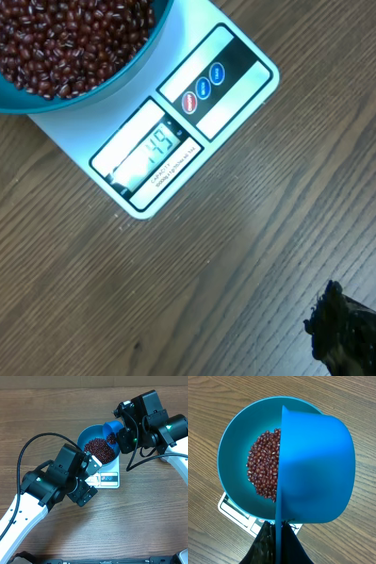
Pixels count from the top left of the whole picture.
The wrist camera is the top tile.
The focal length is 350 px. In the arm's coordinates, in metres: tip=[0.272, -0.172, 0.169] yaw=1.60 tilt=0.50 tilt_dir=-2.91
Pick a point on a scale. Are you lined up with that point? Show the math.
Scale: pixel (226, 84)
Going straight down, the gripper lands at: (181, 237)
Offset right in the image ≈ 0.032 m
Offset up in the image ≈ 0.113 m
Image right, in the arm's axes = (cos(yaw), sin(yaw)) = (cos(1.60), sin(1.60)) = (-0.029, 1.000)
Image up, in the arm's axes = (-sin(yaw), cos(yaw)) = (-1.000, -0.029)
Move = offset right × image right + offset up × image up = 0.032 × (-0.029, 1.000) + 0.113 × (-1.000, -0.029) = (-0.114, 0.029) m
New position = tip + move = (0.272, -0.172) + (-0.114, 0.029) = (0.158, -0.143) m
Distance to move = √((-0.114)² + 0.029²) = 0.118 m
Lined up (within 0.02 m)? 0.118 ≥ 0.02, so no
